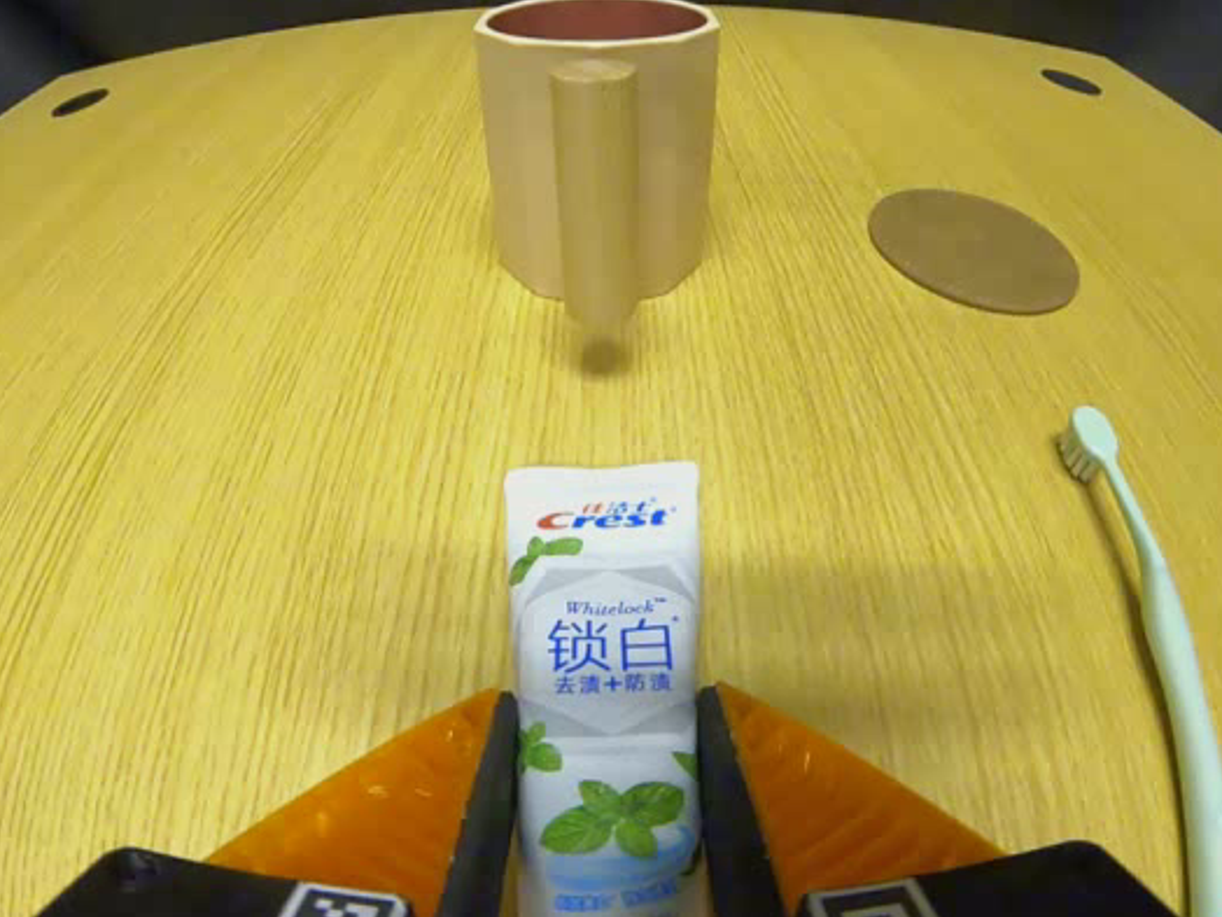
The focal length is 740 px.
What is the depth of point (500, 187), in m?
0.243
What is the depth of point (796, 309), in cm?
25.4
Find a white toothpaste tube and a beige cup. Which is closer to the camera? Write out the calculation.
White toothpaste tube: pixel (605, 526), depth: about 14.2 cm
Beige cup: pixel (574, 194), depth: about 19.5 cm
Depths: 14.2 < 19.5
Closer to the camera: white toothpaste tube
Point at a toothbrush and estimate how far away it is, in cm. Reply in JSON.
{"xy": [1092, 439], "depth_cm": 19.6}
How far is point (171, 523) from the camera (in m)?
0.187
